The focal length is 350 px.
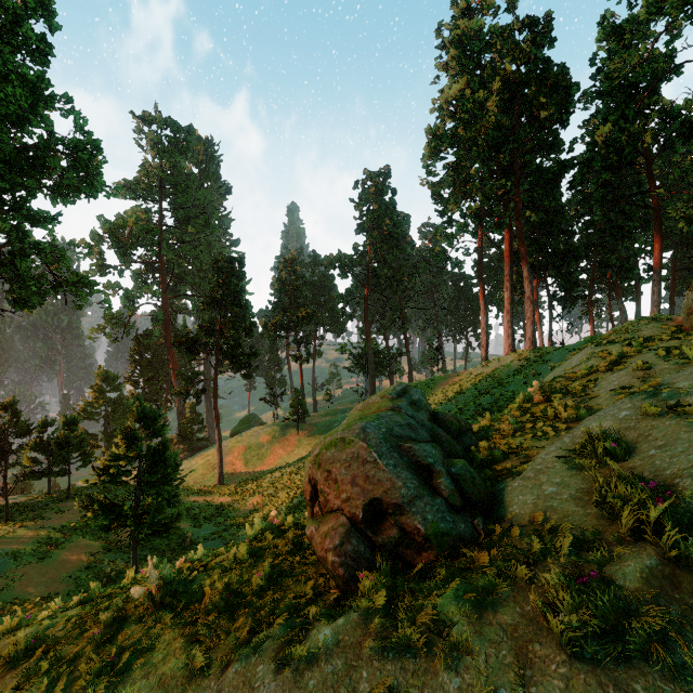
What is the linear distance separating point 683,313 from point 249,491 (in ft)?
103

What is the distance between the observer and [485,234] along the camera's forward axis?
49.0 m

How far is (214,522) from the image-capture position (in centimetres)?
2494

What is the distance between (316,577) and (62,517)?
2541cm

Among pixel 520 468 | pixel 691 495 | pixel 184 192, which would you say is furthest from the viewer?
pixel 184 192

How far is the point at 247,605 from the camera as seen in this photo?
5348mm

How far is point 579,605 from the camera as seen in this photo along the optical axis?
10.5 feet

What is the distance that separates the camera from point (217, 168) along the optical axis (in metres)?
71.1

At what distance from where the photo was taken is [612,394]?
8469 mm

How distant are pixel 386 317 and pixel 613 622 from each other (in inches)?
2945

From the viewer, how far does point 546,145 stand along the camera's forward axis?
30.9 meters

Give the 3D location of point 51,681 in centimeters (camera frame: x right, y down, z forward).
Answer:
(-408, 464, 479)

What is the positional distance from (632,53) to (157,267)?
200 ft

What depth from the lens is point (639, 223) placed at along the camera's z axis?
41219 millimetres

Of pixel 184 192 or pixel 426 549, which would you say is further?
pixel 184 192

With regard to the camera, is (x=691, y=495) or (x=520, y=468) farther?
(x=520, y=468)

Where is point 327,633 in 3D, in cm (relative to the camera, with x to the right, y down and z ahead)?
(-22, 331, 399)

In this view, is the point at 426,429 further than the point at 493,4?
No

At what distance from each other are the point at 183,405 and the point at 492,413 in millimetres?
51140

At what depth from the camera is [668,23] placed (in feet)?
68.5

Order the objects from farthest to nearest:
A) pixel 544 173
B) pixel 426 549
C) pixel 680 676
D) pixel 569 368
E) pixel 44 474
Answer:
pixel 544 173
pixel 44 474
pixel 569 368
pixel 426 549
pixel 680 676

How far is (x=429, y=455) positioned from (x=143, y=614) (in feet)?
17.5

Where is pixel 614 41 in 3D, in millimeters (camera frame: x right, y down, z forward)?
(15868, -18047, 20516)
